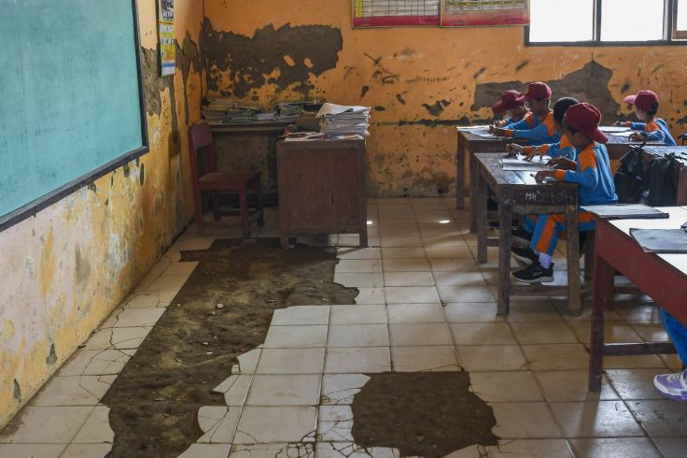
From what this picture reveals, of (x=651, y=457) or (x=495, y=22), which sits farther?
(x=495, y=22)

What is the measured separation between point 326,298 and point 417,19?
387cm

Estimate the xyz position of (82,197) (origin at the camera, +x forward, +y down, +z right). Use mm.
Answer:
(4156, -172, -1426)

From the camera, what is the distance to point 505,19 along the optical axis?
7.58 m

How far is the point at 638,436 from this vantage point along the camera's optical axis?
3086mm

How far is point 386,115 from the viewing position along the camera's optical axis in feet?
25.8

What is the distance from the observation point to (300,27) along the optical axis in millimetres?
7680

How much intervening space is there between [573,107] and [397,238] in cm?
221

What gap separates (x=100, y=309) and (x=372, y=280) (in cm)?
178

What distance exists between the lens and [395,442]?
10.1 ft

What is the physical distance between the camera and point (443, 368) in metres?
3.76

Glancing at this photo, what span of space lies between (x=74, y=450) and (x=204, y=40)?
5.40 metres

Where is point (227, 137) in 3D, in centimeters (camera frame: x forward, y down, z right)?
(735, -88, -113)

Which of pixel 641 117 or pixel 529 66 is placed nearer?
pixel 641 117

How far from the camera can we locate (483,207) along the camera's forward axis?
5393 mm

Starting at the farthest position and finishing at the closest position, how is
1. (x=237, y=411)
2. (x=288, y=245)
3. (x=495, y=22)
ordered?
1. (x=495, y=22)
2. (x=288, y=245)
3. (x=237, y=411)

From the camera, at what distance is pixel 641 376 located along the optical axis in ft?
11.9

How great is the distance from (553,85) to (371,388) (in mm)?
5120

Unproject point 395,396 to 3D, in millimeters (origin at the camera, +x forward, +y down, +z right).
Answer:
(3476, 754, 233)

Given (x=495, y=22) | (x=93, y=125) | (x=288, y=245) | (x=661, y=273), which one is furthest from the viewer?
(x=495, y=22)

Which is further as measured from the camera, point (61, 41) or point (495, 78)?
point (495, 78)

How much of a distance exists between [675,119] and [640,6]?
1207 mm

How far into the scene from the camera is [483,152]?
6.10 meters
